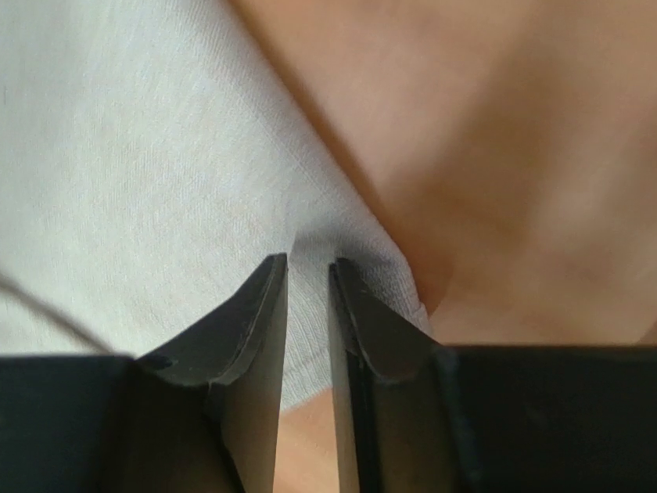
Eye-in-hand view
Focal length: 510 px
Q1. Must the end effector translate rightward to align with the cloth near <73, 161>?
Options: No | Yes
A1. No

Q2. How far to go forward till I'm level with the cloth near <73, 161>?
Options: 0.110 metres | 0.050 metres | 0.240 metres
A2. 0.050 metres

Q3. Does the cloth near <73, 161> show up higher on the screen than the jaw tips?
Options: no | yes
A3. yes

